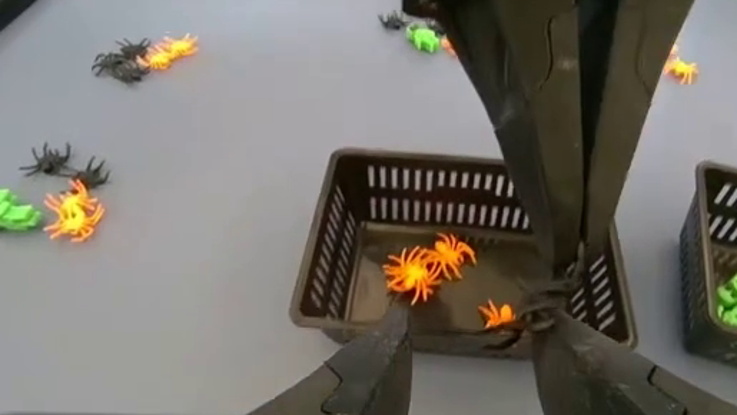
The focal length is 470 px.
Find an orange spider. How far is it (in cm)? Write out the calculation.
Location: (414, 275)
Opposite edges: (387, 287), (432, 266)
Apparent size = √((432 − 387)² + (287 − 266)²) = 50 px
Actual size ≈ 3.0 cm
Depth = focal length × actual size ÷ apparent size = 470 × 3.0 ÷ 50 = 28.2 cm
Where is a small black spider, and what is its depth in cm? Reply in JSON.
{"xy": [50, 159], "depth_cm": 33.0}
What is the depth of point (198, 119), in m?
0.361
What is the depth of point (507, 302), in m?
0.269
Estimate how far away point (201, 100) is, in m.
0.374
